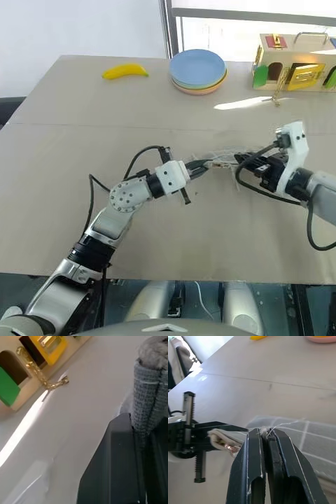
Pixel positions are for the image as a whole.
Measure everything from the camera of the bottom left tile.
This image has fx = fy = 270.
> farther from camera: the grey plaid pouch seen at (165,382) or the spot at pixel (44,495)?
spot at pixel (44,495)
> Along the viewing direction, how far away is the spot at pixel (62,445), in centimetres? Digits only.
31.1
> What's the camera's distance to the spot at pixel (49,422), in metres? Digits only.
0.381
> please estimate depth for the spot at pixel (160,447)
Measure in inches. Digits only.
2.7
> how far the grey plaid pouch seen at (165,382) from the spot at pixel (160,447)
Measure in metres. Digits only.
0.017
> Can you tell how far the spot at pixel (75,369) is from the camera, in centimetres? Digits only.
50.0
